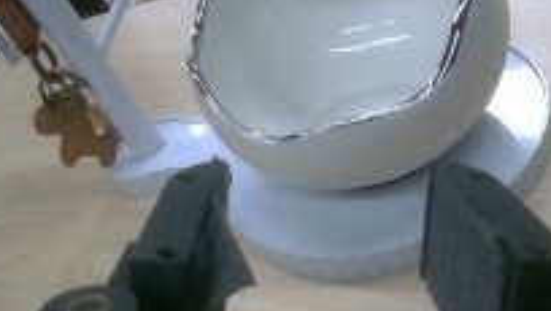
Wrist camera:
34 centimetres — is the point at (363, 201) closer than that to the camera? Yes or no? yes
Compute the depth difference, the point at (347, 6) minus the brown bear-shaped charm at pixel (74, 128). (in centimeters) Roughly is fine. -5 centimetres
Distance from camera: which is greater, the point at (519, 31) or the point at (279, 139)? the point at (519, 31)
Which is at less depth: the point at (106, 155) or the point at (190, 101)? the point at (106, 155)
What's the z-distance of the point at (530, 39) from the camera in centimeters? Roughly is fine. 32 centimetres
